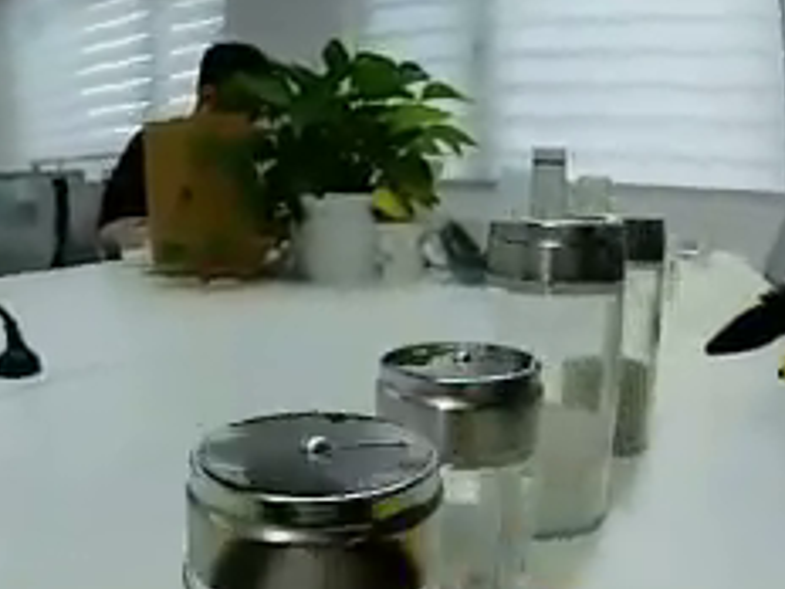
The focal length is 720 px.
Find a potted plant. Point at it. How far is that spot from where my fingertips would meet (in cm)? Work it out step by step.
Where the fingertips would meet: pixel (300, 582), depth ≈ 12.4 cm
Potted plant: pixel (353, 130), depth ≈ 99.0 cm
Forward = object depth - fingertip depth = 99.0 - 12.4 = 86.6 cm
Right of the fingertips ≈ 5.9 cm
Down from the fingertips ≈ -30.1 cm
Distance = sqrt(forward^2 + right^2 + down^2) = sqrt(86.6^2 + 5.9^2 + (-30.1)^2) = 91.9 cm
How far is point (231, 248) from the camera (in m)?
1.050
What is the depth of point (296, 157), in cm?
100.1
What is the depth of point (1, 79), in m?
4.057
